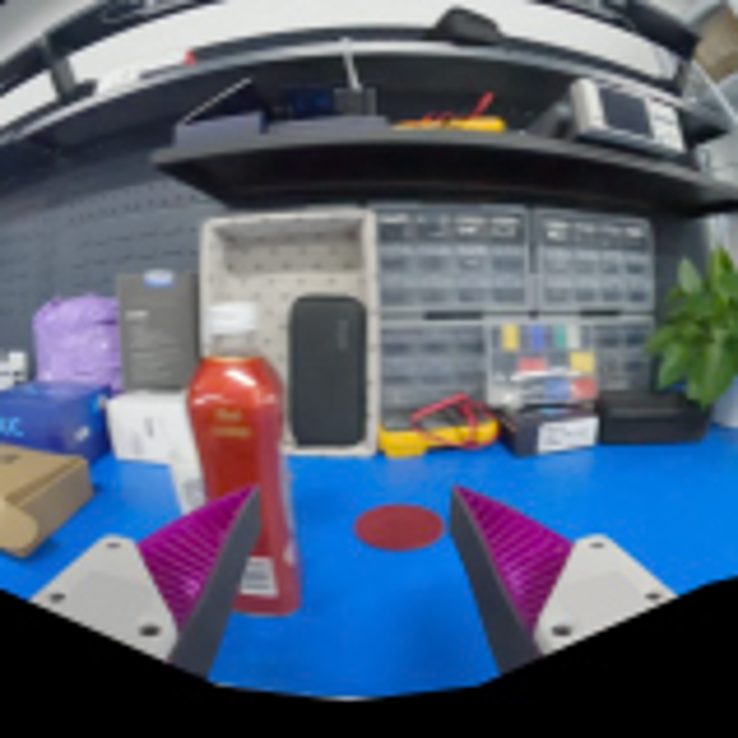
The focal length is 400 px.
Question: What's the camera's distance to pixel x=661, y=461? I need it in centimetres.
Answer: 45.7 centimetres

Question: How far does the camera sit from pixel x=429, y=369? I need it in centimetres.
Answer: 67.2 centimetres

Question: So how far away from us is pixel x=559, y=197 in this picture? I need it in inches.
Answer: 28.7 inches

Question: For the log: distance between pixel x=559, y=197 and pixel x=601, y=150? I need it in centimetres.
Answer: 26.4 centimetres

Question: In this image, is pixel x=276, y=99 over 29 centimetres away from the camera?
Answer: Yes

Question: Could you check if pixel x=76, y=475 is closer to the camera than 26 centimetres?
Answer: No

